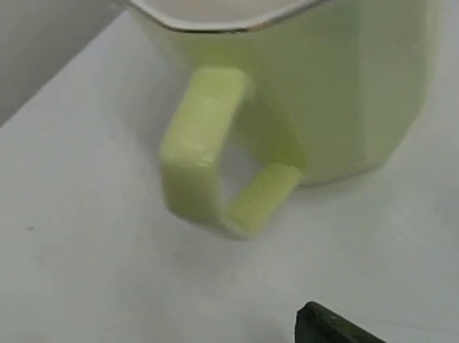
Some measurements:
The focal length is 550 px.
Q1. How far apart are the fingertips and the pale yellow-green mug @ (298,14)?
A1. 8 centimeters.

